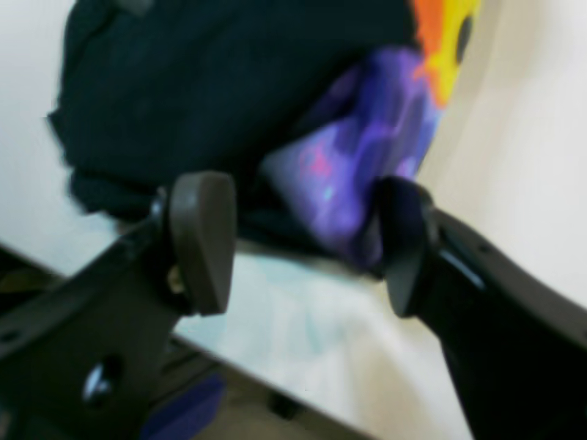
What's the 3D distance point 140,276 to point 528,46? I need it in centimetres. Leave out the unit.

18.6

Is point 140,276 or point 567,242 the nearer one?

point 140,276

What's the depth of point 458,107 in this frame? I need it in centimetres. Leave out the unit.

15.9

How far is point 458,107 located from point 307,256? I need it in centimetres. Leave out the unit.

10.6

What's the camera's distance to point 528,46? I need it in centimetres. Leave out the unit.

15.0

